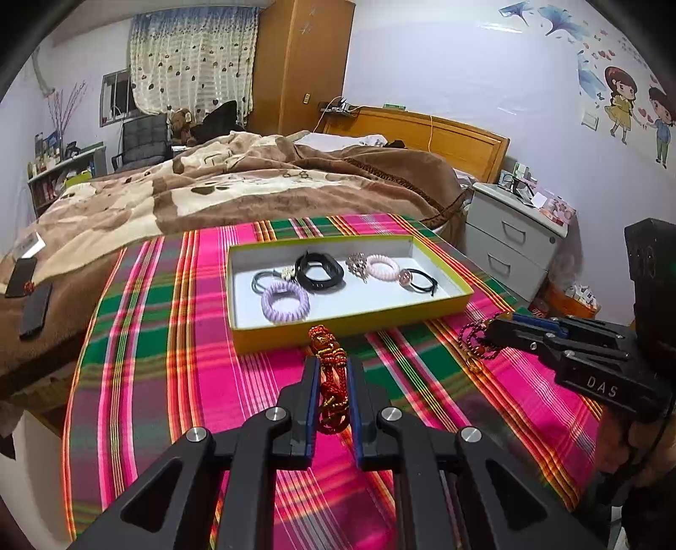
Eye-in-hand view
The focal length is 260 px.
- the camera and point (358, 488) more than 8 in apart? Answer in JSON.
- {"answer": false}
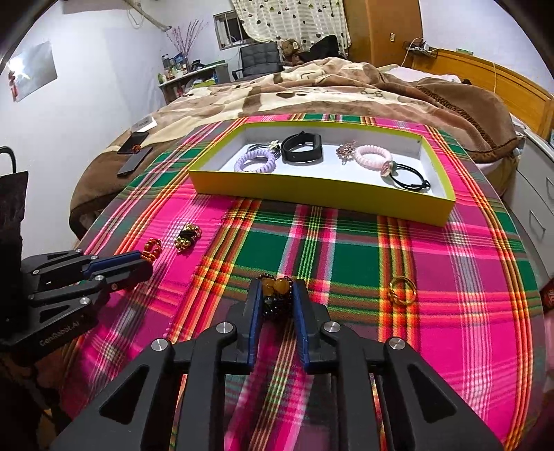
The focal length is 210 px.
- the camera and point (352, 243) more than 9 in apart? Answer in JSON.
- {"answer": false}
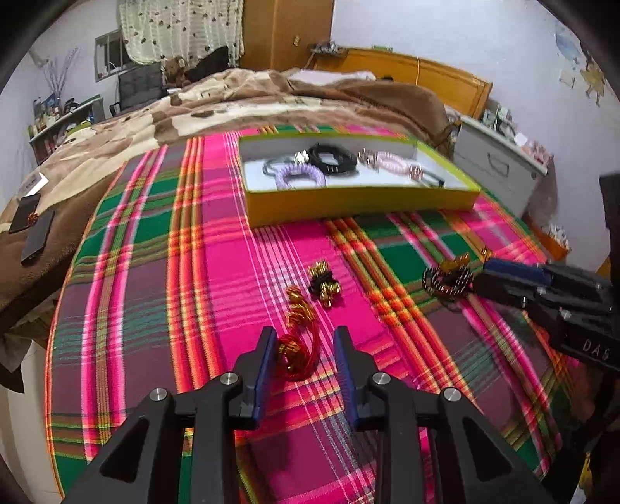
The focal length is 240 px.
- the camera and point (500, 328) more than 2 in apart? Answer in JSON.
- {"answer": true}
